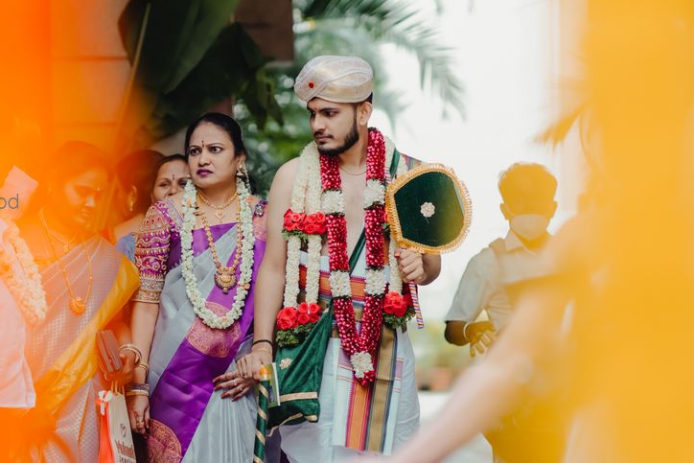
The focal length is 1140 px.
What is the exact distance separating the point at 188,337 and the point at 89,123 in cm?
175

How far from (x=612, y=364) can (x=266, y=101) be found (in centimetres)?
556

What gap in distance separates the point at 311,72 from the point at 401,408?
121 cm

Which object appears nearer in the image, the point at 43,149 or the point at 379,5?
the point at 43,149

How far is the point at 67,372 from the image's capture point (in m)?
3.84

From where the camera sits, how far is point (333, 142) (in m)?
3.95

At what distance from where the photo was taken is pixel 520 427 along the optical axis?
166 inches

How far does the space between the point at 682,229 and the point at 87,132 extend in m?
4.49

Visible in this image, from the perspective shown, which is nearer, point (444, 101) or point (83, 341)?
point (83, 341)

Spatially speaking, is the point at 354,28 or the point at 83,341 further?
the point at 354,28

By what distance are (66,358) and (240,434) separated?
2.41ft

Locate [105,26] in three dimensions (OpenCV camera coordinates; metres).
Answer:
(-1.19, -1.01, 5.57)

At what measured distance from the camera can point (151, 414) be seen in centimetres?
422

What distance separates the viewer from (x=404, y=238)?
3.85 metres

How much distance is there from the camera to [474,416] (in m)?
1.30

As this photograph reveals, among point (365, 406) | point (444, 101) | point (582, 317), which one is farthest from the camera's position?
point (444, 101)

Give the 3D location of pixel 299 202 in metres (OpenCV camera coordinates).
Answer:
(-0.16, -0.10, 3.92)

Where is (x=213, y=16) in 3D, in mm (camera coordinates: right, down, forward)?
(-654, -1051, 5531)

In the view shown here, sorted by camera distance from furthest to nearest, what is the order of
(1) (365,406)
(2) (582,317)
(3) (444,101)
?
(3) (444,101) → (1) (365,406) → (2) (582,317)

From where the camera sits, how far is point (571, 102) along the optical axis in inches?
76.1

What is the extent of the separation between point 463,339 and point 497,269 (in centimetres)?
30

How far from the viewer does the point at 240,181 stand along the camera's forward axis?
4.36 m

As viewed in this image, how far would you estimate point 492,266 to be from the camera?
176 inches
